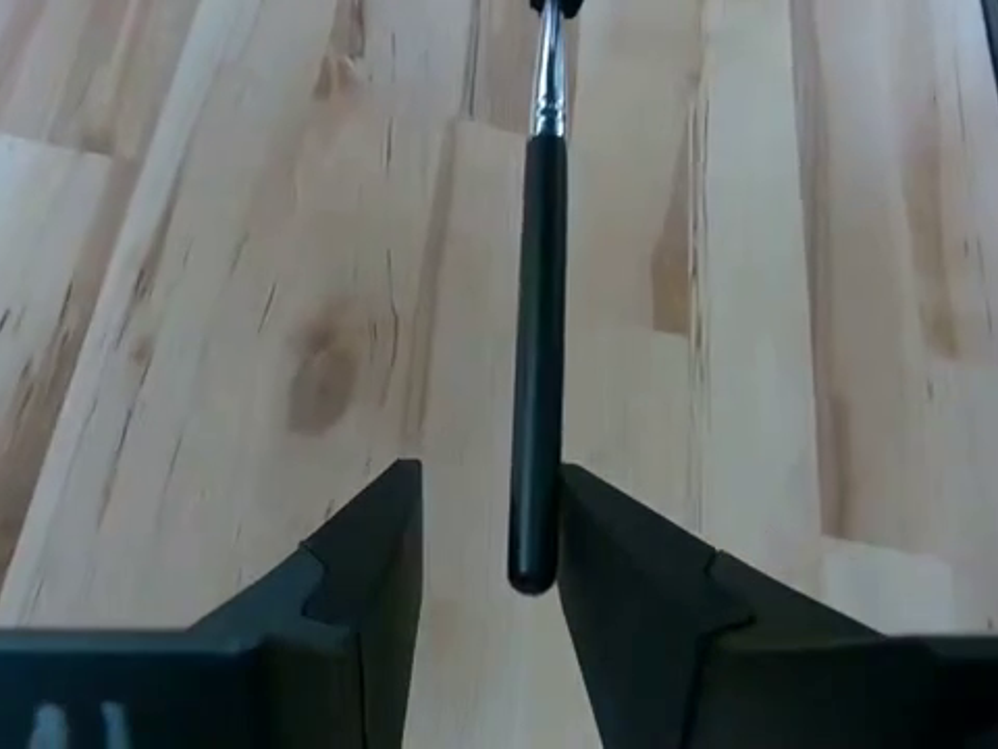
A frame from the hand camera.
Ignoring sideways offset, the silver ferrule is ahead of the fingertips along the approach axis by 4 centimeters.
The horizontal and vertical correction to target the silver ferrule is 1 centimeter right and 6 centimeters up.
